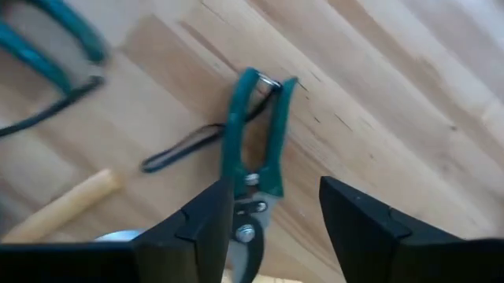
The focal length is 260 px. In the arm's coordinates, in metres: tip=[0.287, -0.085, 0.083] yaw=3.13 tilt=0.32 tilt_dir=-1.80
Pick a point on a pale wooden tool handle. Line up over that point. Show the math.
Pale wooden tool handle: at (58, 212)
Where the gripper would land: (263, 160)
Offset right in the picture ≈ -0.147 m
Offset up in the picture ≈ -0.037 m
Picture right, in the arm's axes = (cos(yaw), sin(yaw)) = (cos(3.13), sin(3.13)) = (-1.000, 0.012)
Picture up, in the arm's axes = (-sin(yaw), cos(yaw)) = (-0.012, -1.000)
Move = offset right × picture right + offset up × picture up = -0.147 × (-1.000, 0.012) + (-0.037) × (-0.012, -1.000) = (0.147, 0.035) m
Target = tip + move = (0.287, -0.085) + (0.147, 0.035) = (0.434, -0.050) m
Distance to move = √(0.147² + 0.035²) = 0.151 m
Lined up before moving (within 0.02 m)? 0.151 ≥ 0.02, so no
